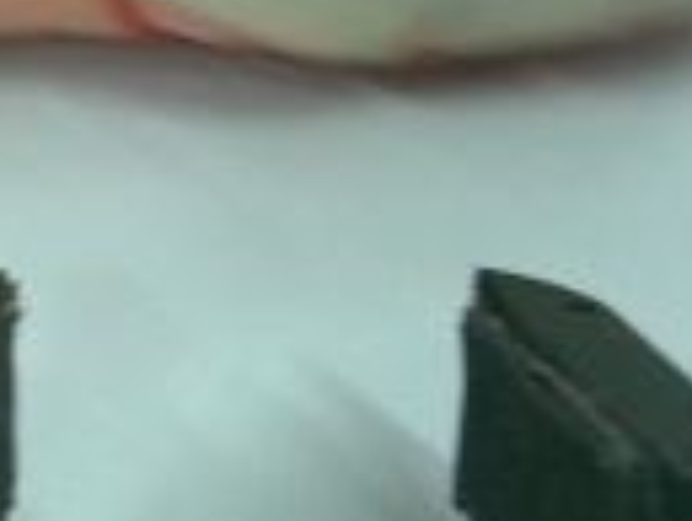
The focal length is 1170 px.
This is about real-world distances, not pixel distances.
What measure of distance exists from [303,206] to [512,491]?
62 millimetres

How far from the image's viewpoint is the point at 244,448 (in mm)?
127

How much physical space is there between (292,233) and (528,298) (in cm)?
5.1

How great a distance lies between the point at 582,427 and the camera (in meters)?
0.079

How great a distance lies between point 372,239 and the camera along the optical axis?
14.1cm

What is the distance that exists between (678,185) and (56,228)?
74 mm

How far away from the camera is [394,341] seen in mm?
134

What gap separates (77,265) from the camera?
14.0 cm

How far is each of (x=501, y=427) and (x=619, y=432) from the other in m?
0.015

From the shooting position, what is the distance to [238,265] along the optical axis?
140 mm

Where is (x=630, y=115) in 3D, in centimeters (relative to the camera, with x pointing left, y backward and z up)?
(-3.4, -15.1, 1.8)

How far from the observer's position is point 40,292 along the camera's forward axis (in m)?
0.138

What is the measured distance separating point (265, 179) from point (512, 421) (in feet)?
0.217

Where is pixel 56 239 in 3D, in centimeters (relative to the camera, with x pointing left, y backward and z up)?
(3.6, -14.2, 0.3)

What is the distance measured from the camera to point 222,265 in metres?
0.140

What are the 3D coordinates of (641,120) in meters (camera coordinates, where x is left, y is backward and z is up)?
(-0.035, -0.150, 0.017)

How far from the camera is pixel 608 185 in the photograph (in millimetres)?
145
